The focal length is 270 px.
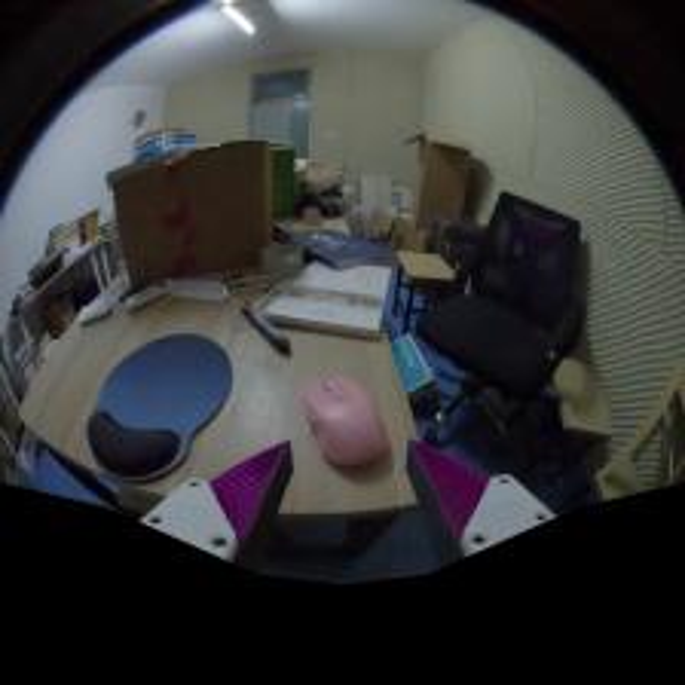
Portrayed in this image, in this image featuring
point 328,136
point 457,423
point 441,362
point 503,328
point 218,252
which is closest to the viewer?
point 218,252

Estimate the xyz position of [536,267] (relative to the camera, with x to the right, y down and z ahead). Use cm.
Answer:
(82.4, -31.6, 88.1)

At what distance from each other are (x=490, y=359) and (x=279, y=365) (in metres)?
0.694

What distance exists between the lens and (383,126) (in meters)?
2.698

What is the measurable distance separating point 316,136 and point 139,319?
3.601 meters

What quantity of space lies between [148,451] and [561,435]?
61.75 inches

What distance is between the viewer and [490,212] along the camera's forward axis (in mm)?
1605

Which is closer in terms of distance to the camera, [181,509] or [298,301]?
[181,509]

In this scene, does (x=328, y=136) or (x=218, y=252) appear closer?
(x=218, y=252)

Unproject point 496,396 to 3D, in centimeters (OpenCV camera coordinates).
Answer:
(78.5, 27.6, 118.4)

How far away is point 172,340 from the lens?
1.196ft

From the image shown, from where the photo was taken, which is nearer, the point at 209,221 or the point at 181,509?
the point at 181,509

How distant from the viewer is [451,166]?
158.9 cm

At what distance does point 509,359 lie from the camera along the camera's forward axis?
76.1 centimetres

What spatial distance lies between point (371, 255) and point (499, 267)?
77.7 centimetres

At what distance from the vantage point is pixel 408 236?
7.177ft

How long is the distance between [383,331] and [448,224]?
1473 millimetres

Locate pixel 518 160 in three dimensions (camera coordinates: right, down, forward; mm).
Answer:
(1133, -1171, 1112)

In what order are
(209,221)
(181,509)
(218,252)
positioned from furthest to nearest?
(218,252) → (209,221) → (181,509)

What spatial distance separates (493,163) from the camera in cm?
139.3

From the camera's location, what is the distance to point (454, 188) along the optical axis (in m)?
1.693

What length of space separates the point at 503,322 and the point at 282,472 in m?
1.064

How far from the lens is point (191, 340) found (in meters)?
0.365
